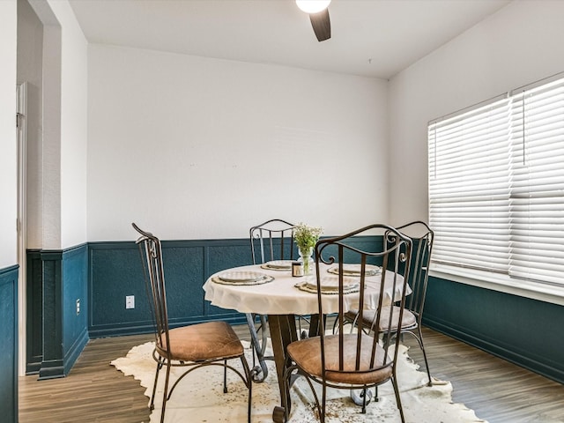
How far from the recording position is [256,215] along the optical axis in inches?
146

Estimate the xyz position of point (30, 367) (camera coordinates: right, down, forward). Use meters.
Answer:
(-1.78, 1.10, 2.50)

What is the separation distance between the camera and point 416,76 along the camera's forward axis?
12.2 ft

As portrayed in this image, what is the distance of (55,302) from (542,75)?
148 inches

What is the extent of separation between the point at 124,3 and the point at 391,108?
2.92 m

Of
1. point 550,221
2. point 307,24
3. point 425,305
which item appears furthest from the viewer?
point 425,305

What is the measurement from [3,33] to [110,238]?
2014 mm

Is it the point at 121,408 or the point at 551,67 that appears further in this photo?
the point at 551,67

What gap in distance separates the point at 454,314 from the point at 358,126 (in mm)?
2230

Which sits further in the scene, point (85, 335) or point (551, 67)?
point (85, 335)

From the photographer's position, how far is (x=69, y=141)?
2721 mm

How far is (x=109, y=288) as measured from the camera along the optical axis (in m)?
3.28

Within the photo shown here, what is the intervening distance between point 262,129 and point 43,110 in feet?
6.37

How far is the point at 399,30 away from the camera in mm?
3076

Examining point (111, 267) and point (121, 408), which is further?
point (111, 267)

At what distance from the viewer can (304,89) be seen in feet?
12.8

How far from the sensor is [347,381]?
4.85ft

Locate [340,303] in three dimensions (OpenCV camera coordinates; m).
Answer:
(0.24, 0.38, 1.46)

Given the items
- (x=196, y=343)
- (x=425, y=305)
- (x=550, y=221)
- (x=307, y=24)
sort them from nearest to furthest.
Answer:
(x=196, y=343) → (x=550, y=221) → (x=307, y=24) → (x=425, y=305)

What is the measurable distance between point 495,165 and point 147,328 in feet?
11.1

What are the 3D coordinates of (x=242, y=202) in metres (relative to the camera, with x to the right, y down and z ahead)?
(-0.41, -0.10, 3.68)

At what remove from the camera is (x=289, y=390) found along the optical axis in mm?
2010

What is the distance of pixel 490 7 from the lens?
8.97ft
